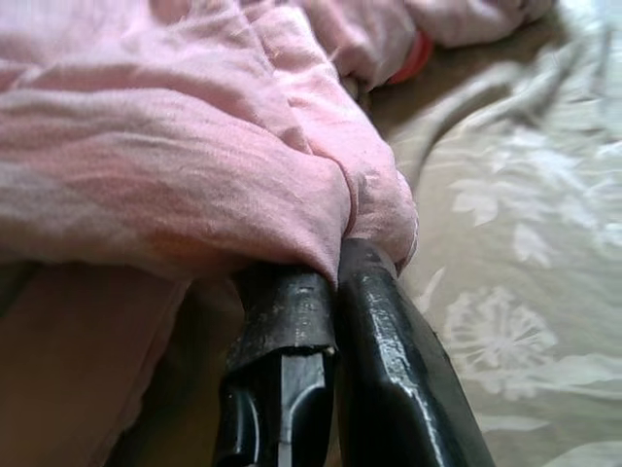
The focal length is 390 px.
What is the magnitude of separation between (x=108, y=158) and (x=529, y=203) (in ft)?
0.85

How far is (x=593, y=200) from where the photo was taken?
0.27m

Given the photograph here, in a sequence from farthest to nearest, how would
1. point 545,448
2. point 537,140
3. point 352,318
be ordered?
point 537,140
point 545,448
point 352,318

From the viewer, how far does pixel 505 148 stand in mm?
286

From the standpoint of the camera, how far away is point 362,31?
0.761 ft

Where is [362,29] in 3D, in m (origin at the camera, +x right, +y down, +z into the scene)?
(0.033, -0.121, 0.232)

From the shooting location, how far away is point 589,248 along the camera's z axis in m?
0.24

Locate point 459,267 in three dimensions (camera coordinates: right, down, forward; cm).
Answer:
(8.5, 2.1, 22.0)

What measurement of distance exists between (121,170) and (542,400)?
0.20m

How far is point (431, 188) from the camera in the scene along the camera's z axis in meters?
0.25

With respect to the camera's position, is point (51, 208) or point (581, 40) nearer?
point (51, 208)

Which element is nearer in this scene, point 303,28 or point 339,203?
point 339,203

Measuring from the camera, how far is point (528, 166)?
0.28m

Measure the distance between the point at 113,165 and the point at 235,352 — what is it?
41 mm

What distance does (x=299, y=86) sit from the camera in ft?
0.50

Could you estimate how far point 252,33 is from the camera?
164 millimetres

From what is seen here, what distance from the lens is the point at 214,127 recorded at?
7.9cm

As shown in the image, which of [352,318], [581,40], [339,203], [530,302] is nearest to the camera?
[352,318]

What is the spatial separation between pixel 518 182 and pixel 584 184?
0.06 m

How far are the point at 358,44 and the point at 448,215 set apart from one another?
0.384 feet

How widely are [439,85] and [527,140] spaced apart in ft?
0.26

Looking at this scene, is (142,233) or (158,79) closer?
(142,233)

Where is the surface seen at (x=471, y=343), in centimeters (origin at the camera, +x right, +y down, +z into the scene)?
(8.2, 5.7, 19.4)
